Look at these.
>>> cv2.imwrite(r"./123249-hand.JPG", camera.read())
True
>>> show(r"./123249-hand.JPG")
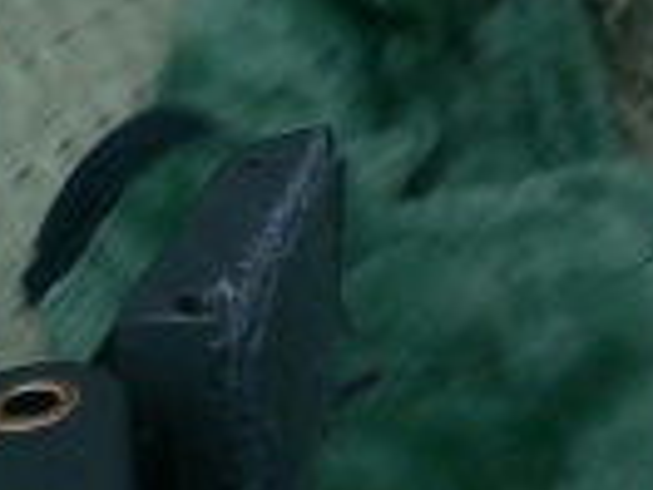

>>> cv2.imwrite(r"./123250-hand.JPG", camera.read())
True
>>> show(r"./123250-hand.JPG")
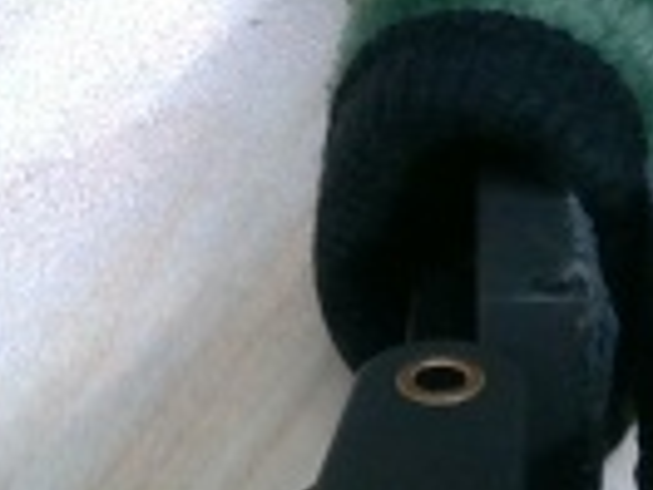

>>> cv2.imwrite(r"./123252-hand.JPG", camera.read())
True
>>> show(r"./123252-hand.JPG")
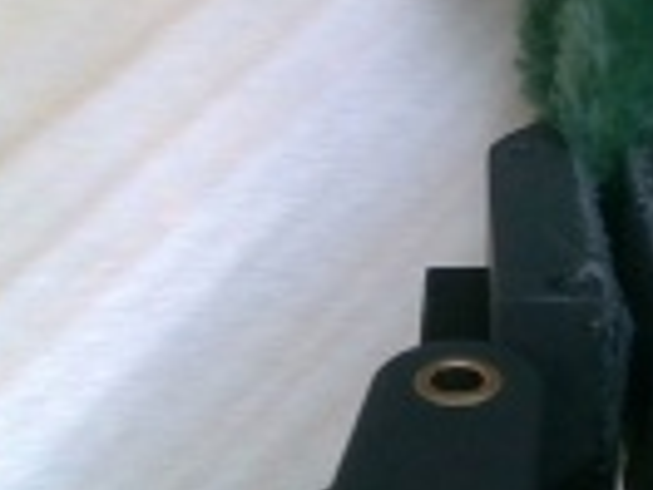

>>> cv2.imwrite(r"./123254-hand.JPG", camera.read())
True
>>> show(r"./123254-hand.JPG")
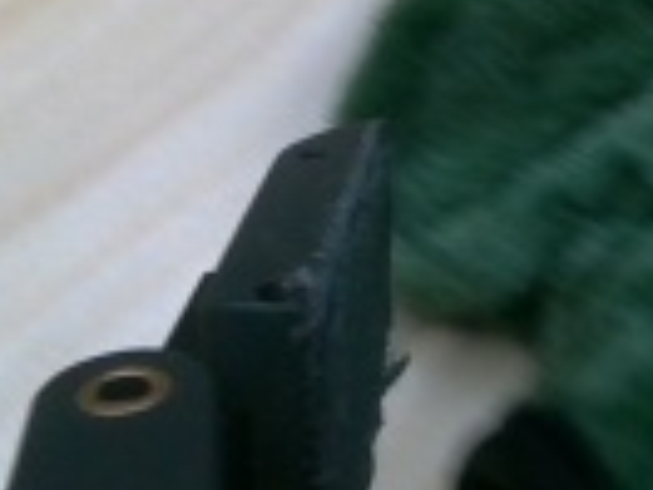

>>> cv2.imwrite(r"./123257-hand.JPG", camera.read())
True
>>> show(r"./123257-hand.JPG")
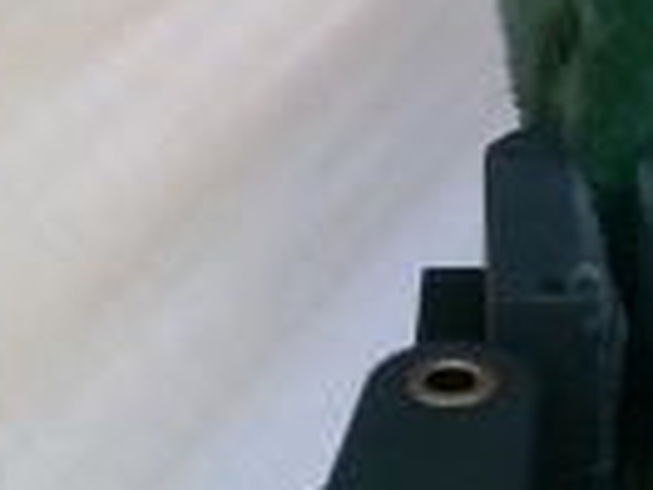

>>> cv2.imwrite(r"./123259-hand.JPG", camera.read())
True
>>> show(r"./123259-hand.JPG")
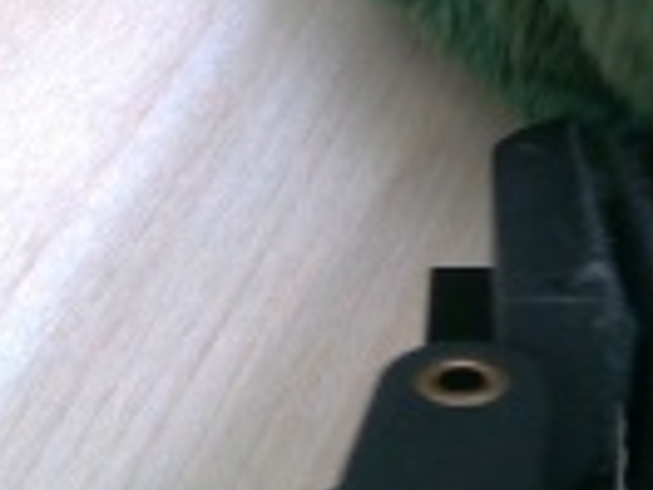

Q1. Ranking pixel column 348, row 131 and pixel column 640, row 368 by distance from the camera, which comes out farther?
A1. pixel column 348, row 131

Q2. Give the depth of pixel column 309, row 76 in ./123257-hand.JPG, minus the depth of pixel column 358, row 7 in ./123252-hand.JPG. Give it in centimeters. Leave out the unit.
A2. 7.7

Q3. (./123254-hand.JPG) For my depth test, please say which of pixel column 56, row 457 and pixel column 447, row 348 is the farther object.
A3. pixel column 447, row 348

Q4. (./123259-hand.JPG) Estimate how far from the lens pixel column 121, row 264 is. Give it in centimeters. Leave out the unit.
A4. 11.9

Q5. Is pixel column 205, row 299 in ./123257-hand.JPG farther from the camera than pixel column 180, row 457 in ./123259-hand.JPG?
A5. Yes

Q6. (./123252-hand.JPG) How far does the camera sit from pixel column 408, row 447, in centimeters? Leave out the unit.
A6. 6.8

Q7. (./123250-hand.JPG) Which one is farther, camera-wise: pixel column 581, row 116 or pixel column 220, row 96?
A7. pixel column 220, row 96

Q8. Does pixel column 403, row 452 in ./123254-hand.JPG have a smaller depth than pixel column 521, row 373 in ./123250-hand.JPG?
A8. No

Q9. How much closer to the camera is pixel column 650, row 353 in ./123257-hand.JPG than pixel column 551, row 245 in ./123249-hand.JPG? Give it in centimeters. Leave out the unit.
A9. 6.9

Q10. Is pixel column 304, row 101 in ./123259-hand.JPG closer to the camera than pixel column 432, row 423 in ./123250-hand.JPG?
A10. No

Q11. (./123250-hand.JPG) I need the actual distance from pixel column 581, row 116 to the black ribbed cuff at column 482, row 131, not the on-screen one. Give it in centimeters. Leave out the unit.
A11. 0.8

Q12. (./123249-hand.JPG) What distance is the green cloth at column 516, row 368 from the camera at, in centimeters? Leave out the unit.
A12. 15.3

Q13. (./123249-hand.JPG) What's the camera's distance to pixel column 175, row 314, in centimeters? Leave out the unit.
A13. 7.7

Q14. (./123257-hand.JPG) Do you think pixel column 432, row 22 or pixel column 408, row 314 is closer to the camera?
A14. pixel column 408, row 314

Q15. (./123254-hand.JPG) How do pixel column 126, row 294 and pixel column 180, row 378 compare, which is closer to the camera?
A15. pixel column 180, row 378

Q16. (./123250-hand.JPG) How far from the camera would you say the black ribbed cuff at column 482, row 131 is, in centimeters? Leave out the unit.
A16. 8.4

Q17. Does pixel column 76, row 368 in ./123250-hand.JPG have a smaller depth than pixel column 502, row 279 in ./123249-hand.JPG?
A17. Yes

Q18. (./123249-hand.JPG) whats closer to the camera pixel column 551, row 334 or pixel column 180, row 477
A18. pixel column 180, row 477

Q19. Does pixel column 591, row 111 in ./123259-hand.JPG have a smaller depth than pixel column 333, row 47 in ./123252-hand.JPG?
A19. Yes

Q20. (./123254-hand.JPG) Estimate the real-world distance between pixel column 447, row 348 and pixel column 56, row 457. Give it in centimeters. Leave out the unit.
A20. 11.7

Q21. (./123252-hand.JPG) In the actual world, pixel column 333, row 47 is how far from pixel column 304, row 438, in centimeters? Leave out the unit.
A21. 5.9

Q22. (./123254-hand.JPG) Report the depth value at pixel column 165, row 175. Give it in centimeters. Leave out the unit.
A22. 19.2

